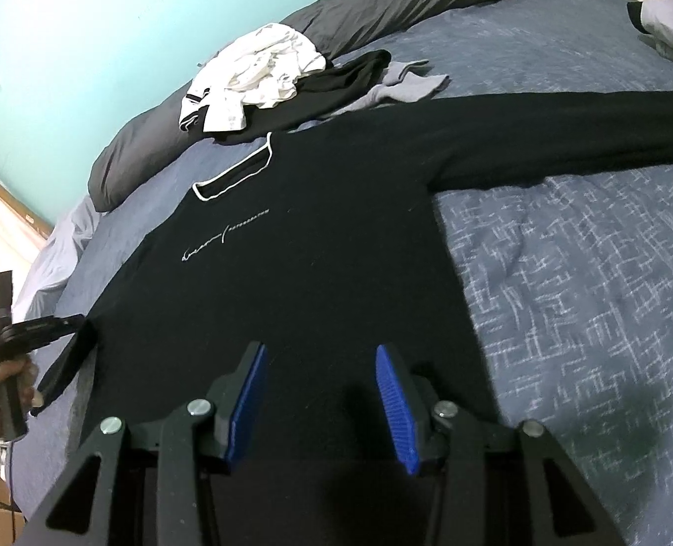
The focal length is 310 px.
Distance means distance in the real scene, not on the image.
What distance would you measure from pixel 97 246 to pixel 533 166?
1174mm

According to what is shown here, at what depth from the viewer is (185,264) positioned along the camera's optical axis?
0.330m

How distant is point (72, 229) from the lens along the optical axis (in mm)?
958

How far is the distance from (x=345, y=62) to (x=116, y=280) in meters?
0.670

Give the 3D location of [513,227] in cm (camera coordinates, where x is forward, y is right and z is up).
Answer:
(17.5, 11.6, 3.0)

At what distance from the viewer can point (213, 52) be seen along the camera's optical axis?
84.0 centimetres

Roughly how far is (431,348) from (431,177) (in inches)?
4.99

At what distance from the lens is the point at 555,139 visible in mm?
169

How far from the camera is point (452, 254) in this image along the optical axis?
0.606 ft

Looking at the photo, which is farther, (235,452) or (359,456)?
(359,456)

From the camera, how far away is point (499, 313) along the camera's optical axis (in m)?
0.149

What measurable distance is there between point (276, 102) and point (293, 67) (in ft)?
0.331

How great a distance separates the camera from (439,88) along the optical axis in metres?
0.313

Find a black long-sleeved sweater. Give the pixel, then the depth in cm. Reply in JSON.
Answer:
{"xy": [323, 250], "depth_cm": 22.4}

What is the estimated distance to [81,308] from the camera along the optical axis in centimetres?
54.1

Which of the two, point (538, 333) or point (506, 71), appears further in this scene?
point (506, 71)

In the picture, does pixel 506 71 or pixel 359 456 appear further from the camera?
pixel 506 71

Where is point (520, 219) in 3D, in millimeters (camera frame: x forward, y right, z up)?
(175, 123, 36)
